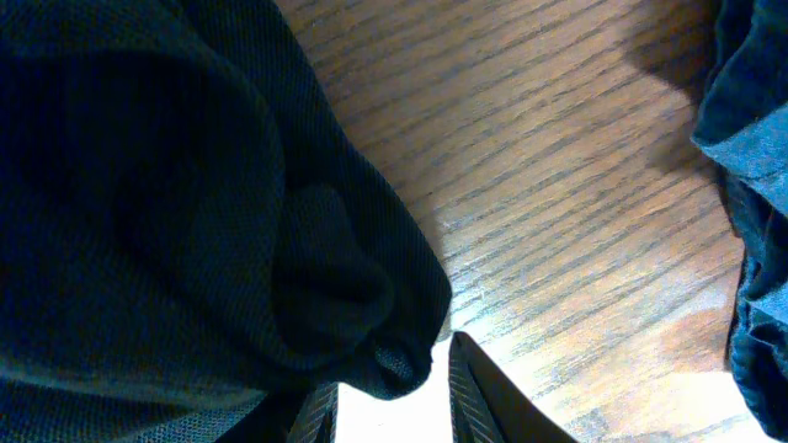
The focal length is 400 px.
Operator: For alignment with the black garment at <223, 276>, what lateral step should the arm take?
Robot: 0.028 m to the left
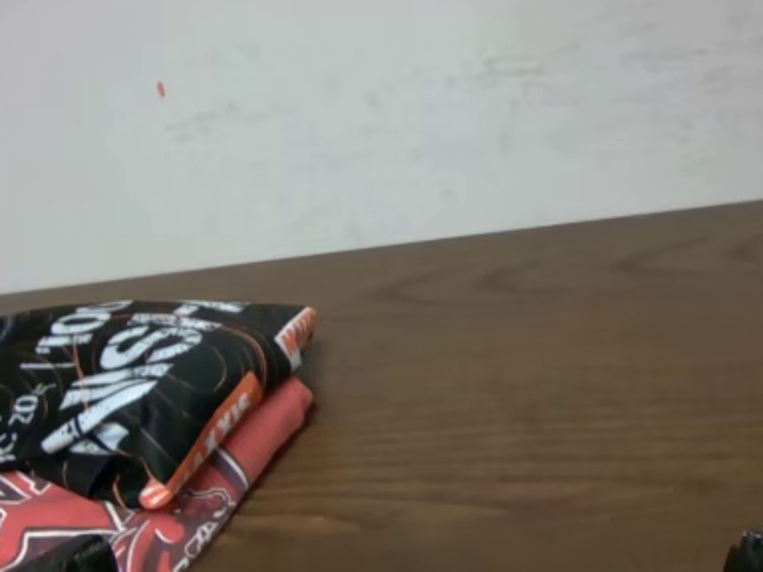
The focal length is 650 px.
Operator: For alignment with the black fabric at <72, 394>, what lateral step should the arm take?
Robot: 0.171 m to the left
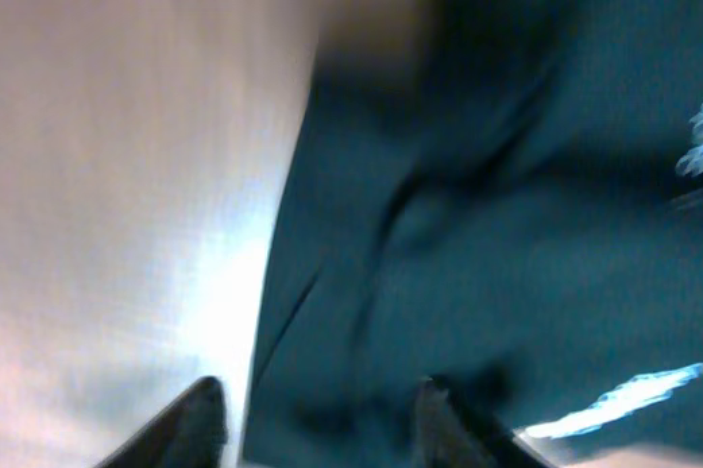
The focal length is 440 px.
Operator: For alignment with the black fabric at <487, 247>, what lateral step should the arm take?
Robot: 0.069 m to the right
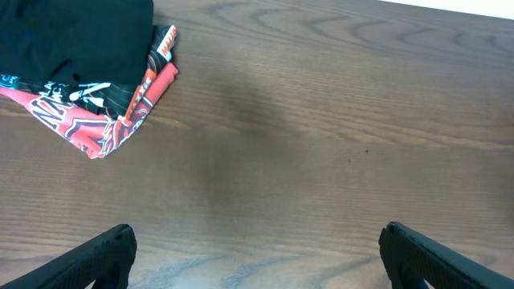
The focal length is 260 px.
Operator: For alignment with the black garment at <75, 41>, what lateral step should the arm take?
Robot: 0.224 m to the left
